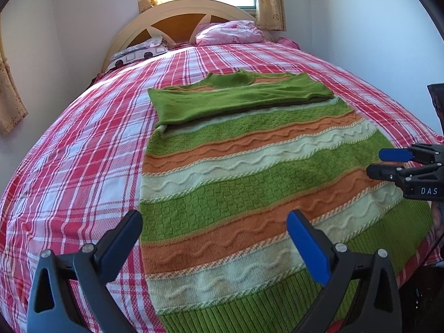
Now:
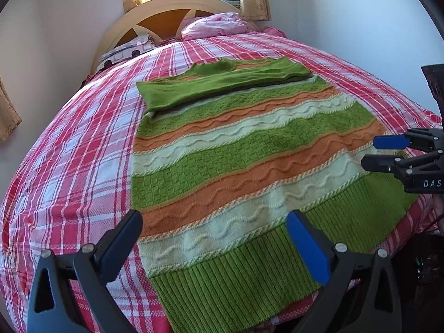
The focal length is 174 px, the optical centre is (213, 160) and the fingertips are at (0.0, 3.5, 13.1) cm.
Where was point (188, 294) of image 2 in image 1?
out of view
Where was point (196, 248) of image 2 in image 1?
[212, 291]
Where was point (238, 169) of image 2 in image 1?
[261, 207]
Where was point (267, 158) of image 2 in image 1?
[292, 197]
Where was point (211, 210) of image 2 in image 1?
[229, 252]
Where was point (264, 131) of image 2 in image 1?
[289, 163]
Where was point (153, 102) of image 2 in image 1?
[166, 115]
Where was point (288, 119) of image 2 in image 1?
[313, 149]
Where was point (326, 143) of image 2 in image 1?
[351, 181]
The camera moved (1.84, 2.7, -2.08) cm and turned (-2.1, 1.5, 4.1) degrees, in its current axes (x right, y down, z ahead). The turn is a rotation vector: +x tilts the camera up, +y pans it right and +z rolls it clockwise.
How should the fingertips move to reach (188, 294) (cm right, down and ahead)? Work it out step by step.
Same point in image 1: out of view, so can't triangulate
Depth by eye ≈ 11.5 cm
Right of the camera ≈ -2.1 cm
Down from the camera ≈ 11.4 cm
From the fingertips = (right, down, depth) - fingertips = (-2.1, 11.4, 11.5) - (0.0, 3.5, 13.1) = (-2.1, 7.9, -1.6) cm
Between the fingers? no
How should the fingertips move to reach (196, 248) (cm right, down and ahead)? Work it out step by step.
Same point in image 1: (212, 291)
Lens distortion: too large to triangulate
Depth by eye ≈ 14.1 cm
Right of the camera ≈ -1.5 cm
Down from the camera ≈ 7.8 cm
From the fingertips = (right, down, depth) - fingertips = (-1.5, 7.8, 14.1) - (0.0, 3.5, 13.1) = (-1.5, 4.3, 1.0) cm
Between the fingers? no
